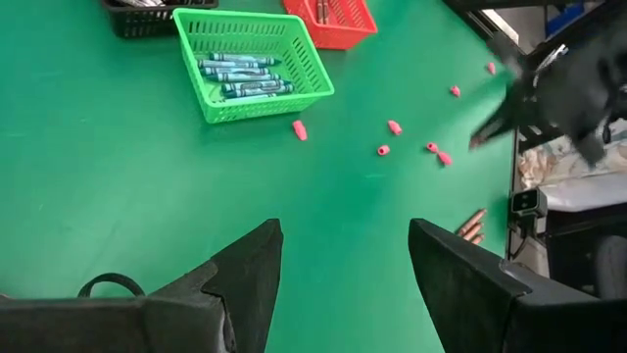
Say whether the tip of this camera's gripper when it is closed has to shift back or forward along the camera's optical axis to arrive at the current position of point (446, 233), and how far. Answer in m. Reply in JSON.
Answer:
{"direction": "back", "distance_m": 0.019}

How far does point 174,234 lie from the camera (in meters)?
0.30

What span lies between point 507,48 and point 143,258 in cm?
42.9

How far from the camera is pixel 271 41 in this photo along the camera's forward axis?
1.328ft

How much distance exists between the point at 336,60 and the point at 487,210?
1.167 ft

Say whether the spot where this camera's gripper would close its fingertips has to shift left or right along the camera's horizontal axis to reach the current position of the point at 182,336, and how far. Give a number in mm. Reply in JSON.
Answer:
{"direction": "left", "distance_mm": 29}

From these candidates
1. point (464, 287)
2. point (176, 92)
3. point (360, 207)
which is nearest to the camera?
point (464, 287)

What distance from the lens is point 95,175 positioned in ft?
0.92

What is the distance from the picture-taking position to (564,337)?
4.7cm

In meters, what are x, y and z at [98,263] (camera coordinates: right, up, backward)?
(-0.181, -0.070, -0.261)

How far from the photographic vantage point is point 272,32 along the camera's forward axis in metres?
0.39

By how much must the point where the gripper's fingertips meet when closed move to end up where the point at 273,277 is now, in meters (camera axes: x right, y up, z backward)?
(-0.023, -0.010, 0.017)

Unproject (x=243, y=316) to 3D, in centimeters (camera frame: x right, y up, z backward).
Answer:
(-1.6, -3.0, -6.8)

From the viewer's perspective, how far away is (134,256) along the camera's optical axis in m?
0.28

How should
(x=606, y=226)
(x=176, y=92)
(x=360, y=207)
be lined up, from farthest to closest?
1. (x=606, y=226)
2. (x=360, y=207)
3. (x=176, y=92)

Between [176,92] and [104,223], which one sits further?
[176,92]

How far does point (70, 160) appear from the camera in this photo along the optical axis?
0.28m

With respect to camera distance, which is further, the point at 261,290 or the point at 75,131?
the point at 75,131

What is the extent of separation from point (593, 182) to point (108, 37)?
197.7cm

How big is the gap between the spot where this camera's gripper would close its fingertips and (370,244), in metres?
0.30

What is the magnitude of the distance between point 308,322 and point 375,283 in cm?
10.0

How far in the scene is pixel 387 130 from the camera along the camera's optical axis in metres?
0.49

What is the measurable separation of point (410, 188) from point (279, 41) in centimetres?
27.5

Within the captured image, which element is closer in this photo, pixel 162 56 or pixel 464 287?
pixel 464 287

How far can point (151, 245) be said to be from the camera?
28.4 cm

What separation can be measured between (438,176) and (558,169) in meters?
2.30

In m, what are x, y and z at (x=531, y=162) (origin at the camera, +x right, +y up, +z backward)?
(1.711, 0.133, -2.500)
